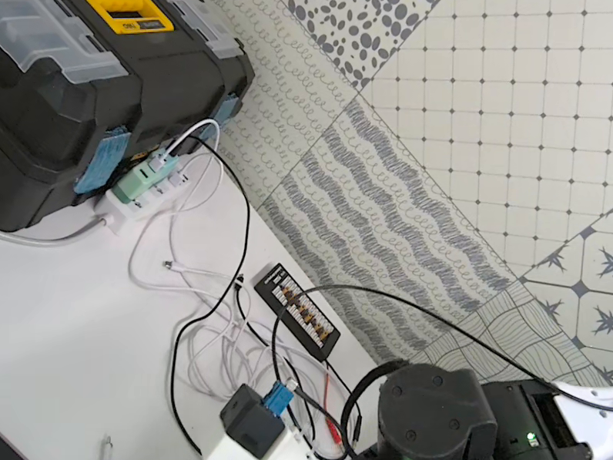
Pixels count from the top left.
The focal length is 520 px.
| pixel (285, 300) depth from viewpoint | 78cm |
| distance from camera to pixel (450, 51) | 73cm |
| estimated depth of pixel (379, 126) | 81cm |
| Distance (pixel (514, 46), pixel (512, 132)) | 11cm |
